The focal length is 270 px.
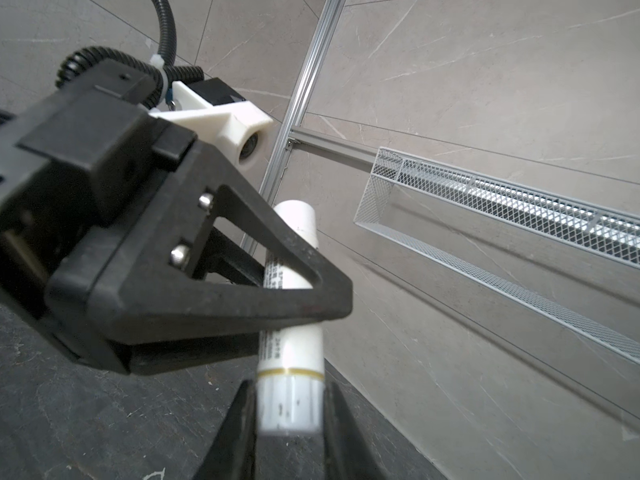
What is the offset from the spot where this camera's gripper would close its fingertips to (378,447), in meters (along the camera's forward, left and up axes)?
(0.346, -0.102, -0.258)

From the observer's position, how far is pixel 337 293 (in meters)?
0.104

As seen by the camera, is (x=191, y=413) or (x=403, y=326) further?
(x=403, y=326)

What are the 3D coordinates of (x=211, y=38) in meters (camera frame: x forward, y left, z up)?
(0.530, 0.225, 0.388)

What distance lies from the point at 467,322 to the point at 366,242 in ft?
0.756

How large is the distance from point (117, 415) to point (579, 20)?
0.812 meters

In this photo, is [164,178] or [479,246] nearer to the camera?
[164,178]

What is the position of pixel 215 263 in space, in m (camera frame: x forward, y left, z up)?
(0.122, 0.050, -0.010)

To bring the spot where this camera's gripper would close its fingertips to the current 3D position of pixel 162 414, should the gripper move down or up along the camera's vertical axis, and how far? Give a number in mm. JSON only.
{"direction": "down", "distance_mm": 154}

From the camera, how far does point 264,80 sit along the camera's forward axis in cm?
65.5

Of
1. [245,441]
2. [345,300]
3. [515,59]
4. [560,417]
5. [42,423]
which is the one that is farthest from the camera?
[515,59]

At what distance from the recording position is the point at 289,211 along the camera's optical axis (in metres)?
0.127

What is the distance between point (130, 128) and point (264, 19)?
27.67 inches

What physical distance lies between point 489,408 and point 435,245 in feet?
0.846

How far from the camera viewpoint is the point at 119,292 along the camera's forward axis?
5.7cm

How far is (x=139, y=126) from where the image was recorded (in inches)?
2.61

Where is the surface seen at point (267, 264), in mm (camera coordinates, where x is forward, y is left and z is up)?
(115, 23, -10)

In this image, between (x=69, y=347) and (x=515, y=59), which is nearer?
(x=69, y=347)

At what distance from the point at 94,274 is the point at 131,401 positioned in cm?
36.2

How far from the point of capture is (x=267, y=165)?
2.483 feet

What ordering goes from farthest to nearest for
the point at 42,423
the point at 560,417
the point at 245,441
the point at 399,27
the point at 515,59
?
the point at 399,27 > the point at 515,59 > the point at 560,417 > the point at 42,423 > the point at 245,441

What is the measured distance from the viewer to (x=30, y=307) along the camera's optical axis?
0.064m

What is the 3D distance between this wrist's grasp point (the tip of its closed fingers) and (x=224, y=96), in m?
0.145

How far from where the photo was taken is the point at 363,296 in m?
0.597

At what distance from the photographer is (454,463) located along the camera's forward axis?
47.4 cm

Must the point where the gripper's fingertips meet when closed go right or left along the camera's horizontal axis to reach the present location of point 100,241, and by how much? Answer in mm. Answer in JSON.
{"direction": "left", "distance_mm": 43}

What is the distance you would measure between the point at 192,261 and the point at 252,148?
0.335 ft
